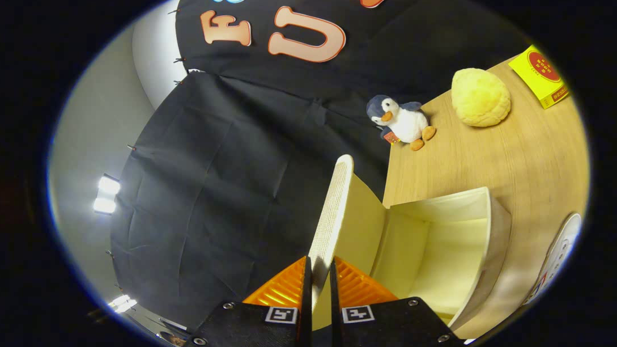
I need to know which of the pale cream storage box at [449, 248] and the small grey-and-white plush penguin at [401, 120] is farther from the camera.
the small grey-and-white plush penguin
I need to know which of the point at [234, 277] and the point at [422, 80] is farther from the camera.
the point at [234, 277]
I need to know which of the point at [353, 134] and the point at [424, 108] is farther from the camera.
the point at [353, 134]
I need to know which of the point at [283, 203] and the point at [408, 107] is farther from the camera.
the point at [283, 203]
What depth would a depth sensor at the camera report for the point at [463, 165] in metres?
0.341 meters
dist the small grey-and-white plush penguin at [401, 120] to the pale cream storage box at [449, 248] in metres?
0.407 meters
